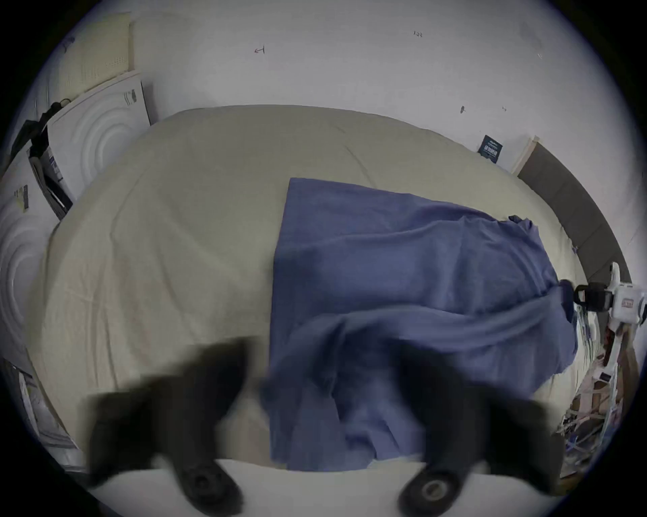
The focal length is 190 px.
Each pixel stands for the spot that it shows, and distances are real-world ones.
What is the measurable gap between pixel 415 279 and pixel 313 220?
0.125 m

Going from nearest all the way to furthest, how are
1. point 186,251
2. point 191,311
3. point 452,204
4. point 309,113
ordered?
point 191,311, point 186,251, point 452,204, point 309,113

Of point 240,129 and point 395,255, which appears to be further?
point 240,129

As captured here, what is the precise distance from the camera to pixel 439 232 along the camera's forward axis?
22.1 centimetres

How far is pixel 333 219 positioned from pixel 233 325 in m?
0.149

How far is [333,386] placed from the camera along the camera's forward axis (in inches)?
4.70

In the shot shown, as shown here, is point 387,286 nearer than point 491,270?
Yes

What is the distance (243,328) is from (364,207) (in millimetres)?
191

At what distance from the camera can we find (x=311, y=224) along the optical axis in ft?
0.668

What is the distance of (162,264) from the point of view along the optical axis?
0.509 ft

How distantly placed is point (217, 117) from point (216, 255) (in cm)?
61.2

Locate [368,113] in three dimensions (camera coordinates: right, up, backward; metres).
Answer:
(0.192, 0.626, -0.650)

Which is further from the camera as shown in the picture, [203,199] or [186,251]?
[203,199]

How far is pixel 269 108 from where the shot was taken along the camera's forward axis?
0.547 metres

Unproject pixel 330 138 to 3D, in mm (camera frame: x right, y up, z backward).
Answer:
(14, 265, -366)

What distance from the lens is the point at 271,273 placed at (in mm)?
167

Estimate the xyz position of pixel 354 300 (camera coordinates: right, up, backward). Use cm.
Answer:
(2.6, -3.5, -16.0)

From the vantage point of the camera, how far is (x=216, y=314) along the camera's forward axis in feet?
0.458

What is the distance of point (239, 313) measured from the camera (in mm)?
144

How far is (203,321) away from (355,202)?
0.699 ft

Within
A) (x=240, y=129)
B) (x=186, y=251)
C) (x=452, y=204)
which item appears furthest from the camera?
(x=240, y=129)

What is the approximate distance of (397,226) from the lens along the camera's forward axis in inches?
8.63

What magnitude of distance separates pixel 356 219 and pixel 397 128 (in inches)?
23.08
